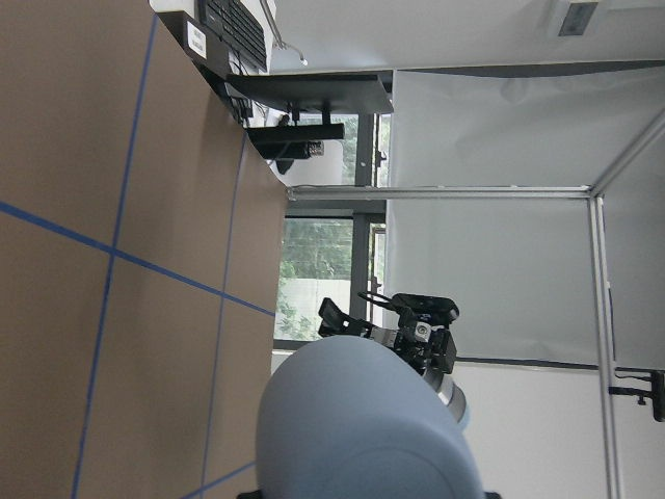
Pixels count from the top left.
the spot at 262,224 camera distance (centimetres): 133
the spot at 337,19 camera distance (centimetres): 262
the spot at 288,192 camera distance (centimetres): 155
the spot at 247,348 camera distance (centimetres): 124
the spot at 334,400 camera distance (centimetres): 16
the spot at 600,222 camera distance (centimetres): 134
